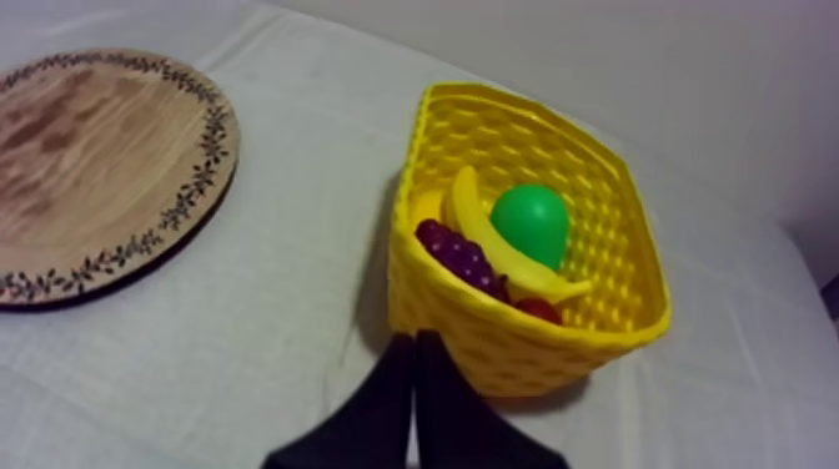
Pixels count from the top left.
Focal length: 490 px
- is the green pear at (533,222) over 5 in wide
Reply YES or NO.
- NO.
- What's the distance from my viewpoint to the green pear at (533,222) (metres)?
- From where the picture was taken, the green pear at (533,222) is about 0.365 m away.
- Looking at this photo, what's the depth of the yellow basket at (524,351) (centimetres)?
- The camera is separated from the yellow basket at (524,351) by 23.8 cm.
